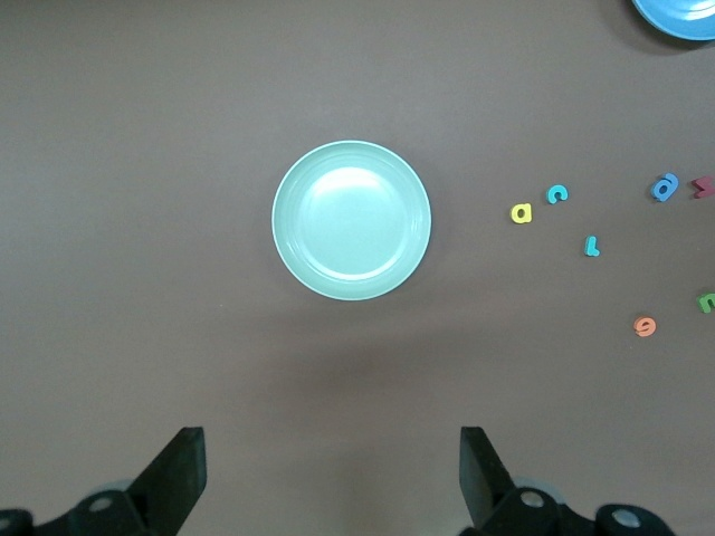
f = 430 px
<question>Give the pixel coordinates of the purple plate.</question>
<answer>I don't see the purple plate anywhere in the frame.</answer>
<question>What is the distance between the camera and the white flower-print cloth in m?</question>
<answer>This image doesn't seem to have a white flower-print cloth in it.</answer>
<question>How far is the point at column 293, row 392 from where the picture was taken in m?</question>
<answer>0.601 m from the camera.</answer>
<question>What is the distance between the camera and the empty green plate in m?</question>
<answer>The empty green plate sits about 0.556 m away.</answer>
